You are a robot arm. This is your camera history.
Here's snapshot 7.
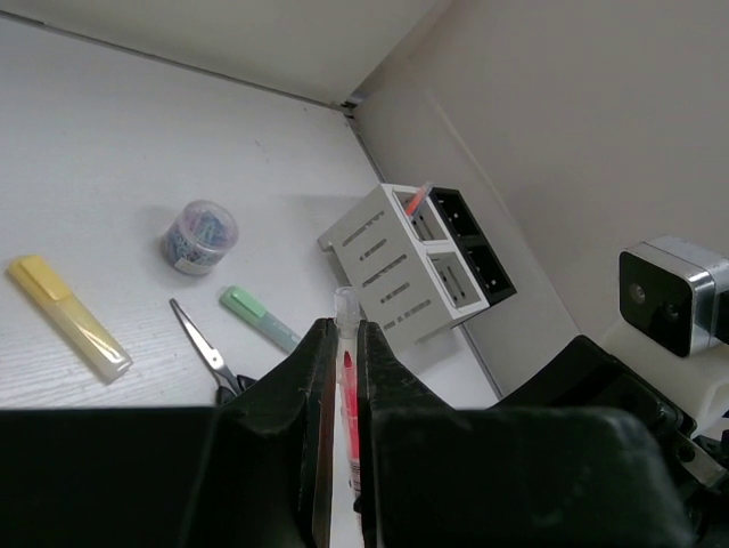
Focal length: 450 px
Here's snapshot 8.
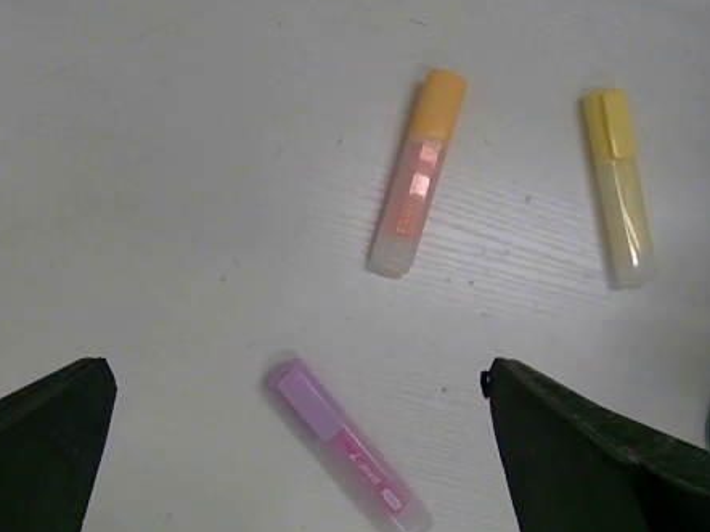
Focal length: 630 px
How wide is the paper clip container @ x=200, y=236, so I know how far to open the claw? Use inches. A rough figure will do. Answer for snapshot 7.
3 inches
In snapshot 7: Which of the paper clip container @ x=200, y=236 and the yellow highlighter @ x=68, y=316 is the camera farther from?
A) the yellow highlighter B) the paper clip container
B) the paper clip container
